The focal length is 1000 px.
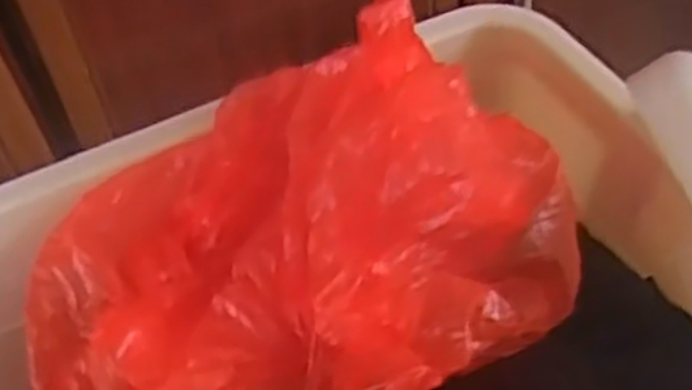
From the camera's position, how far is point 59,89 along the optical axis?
67.3 cm

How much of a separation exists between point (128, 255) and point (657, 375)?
0.337 meters

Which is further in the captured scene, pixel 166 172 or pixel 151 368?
pixel 166 172

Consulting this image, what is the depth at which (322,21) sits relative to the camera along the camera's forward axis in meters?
0.715

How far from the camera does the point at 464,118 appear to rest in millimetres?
533

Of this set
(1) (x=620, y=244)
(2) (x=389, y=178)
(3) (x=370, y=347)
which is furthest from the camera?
(1) (x=620, y=244)

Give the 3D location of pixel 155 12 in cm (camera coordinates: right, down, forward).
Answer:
(-12.1, -11.6, 65.6)

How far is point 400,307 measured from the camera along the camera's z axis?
0.500 meters

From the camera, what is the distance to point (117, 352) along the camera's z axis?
1.806 feet

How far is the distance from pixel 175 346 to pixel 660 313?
29.3 centimetres

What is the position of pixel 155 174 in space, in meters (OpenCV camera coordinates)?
(-0.122, -0.013, 0.656)

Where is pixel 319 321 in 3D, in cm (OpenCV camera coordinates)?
(-1.3, 6.4, 50.5)

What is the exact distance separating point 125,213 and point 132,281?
0.161 ft

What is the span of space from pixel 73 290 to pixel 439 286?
0.810 feet

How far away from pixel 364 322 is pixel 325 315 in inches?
0.83

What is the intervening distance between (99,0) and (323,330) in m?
0.273

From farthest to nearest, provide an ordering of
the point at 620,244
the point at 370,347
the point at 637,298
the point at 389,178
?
the point at 620,244 → the point at 637,298 → the point at 389,178 → the point at 370,347

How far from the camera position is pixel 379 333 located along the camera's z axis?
49.4cm

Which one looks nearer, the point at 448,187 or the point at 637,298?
the point at 448,187

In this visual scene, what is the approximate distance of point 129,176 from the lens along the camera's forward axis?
658mm

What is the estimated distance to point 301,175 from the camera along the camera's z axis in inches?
23.68

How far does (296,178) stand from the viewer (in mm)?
603

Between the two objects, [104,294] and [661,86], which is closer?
[661,86]
